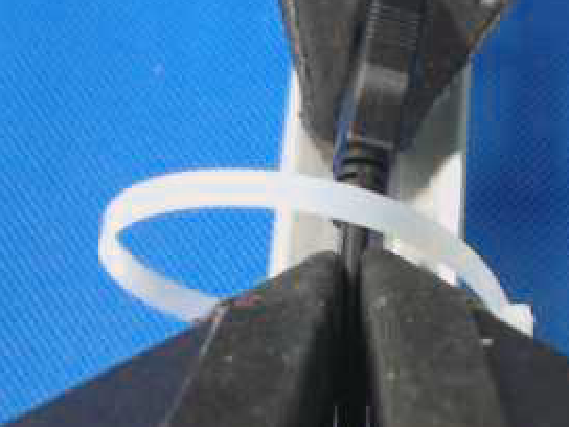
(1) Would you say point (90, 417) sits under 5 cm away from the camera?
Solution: no
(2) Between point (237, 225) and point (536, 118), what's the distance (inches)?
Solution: 2.3 in
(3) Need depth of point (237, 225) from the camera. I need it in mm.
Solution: 235 mm
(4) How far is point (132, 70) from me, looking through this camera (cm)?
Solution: 25.0 cm
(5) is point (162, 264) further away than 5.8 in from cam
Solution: yes
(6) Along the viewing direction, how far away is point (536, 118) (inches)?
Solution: 9.6 in
